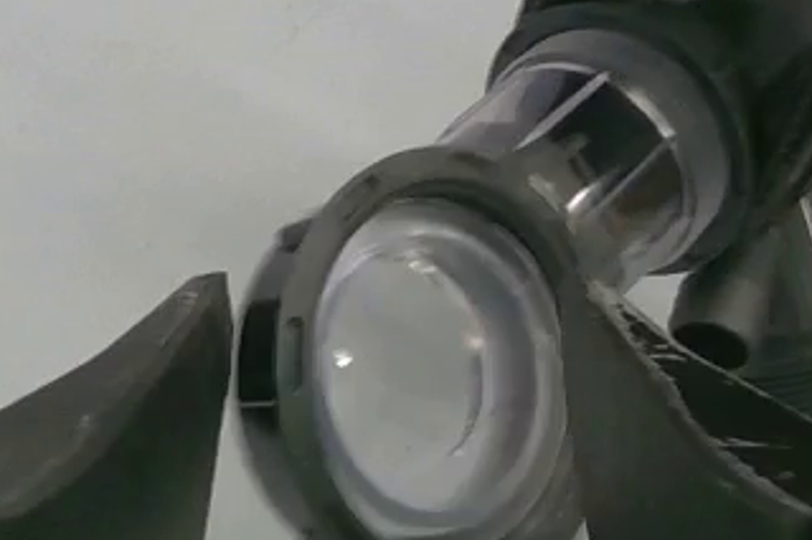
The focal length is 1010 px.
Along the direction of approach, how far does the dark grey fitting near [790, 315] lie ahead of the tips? 46 millimeters
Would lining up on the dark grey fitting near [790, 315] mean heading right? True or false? True
